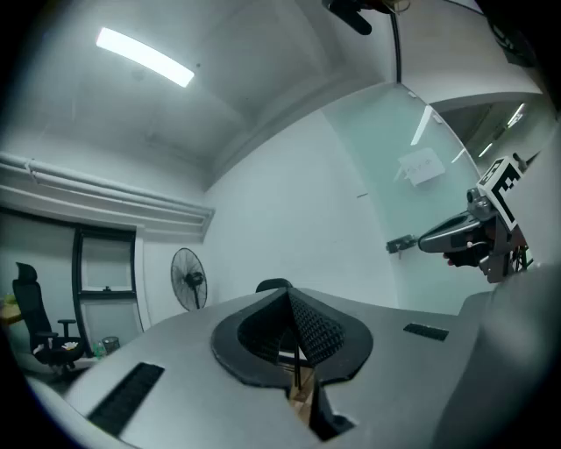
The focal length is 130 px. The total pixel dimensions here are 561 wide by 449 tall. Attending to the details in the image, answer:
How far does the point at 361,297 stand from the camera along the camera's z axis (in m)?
0.809

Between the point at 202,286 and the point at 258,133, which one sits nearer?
the point at 202,286

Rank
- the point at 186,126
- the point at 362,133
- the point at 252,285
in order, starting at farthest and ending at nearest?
the point at 186,126 → the point at 252,285 → the point at 362,133

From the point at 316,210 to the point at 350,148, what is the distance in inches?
24.65

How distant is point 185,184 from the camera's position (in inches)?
74.28

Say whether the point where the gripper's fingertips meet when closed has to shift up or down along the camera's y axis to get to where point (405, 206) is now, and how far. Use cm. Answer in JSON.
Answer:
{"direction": "up", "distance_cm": 18.0}

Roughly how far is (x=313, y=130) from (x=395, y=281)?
5.033ft

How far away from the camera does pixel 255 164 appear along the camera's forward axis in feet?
5.112

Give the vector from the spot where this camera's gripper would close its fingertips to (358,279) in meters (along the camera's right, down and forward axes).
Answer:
(0.531, 0.343, 0.732)

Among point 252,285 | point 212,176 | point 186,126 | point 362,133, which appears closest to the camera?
point 362,133

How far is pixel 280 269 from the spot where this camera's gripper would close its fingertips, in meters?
1.129

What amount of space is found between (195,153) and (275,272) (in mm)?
2525

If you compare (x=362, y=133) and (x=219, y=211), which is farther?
(x=219, y=211)

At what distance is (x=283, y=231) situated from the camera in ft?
4.006

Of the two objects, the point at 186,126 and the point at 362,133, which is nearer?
the point at 362,133

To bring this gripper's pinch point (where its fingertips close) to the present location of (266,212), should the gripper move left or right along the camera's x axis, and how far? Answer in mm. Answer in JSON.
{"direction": "left", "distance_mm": 196}

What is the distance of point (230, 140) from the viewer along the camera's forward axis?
2076mm

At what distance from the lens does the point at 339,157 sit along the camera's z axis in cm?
102.8

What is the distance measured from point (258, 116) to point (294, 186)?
1.629 meters

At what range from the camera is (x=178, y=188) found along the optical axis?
1765mm

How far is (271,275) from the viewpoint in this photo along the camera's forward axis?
122.3 cm

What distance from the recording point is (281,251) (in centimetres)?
120.2

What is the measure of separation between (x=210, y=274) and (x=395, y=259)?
218.7cm

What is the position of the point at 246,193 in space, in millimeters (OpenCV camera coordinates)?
(-455, -379, 1556)

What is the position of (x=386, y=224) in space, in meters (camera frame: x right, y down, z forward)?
(0.719, 0.004, 0.802)

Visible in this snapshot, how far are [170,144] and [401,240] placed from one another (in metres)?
3.204

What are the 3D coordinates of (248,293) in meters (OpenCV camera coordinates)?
(-0.394, 0.764, 1.343)
